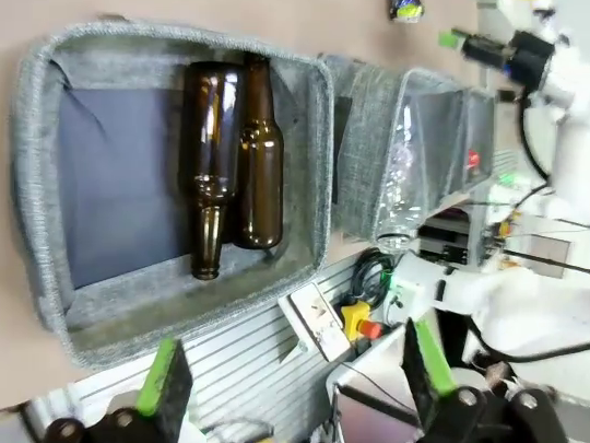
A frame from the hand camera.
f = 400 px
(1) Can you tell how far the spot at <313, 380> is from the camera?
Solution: 887 mm
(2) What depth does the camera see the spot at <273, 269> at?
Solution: 425 mm
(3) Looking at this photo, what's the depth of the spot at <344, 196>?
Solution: 470 mm
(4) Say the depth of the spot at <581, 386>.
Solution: 2717 mm
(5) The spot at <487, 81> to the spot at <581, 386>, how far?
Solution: 2907 mm
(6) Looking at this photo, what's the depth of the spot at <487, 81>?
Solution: 1745 mm
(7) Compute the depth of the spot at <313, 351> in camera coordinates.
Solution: 857 mm
